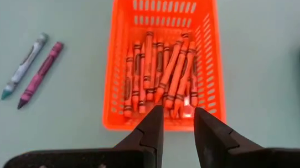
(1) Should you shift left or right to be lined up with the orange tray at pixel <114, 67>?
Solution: left
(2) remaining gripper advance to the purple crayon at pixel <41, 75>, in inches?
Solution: about 4.3 in
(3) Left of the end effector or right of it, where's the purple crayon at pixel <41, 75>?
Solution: left
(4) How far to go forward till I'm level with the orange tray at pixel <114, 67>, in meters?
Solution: about 0.084 m
